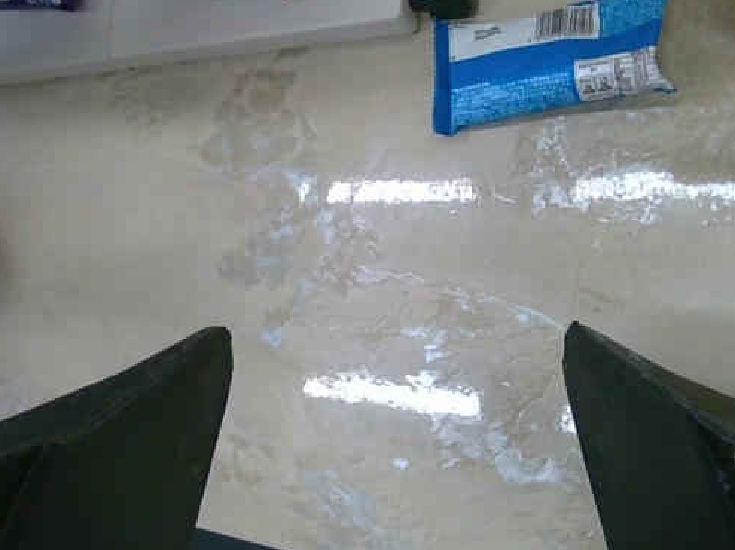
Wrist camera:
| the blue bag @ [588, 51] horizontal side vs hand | Right. |
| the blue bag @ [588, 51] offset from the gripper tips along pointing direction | 17.0 cm. |
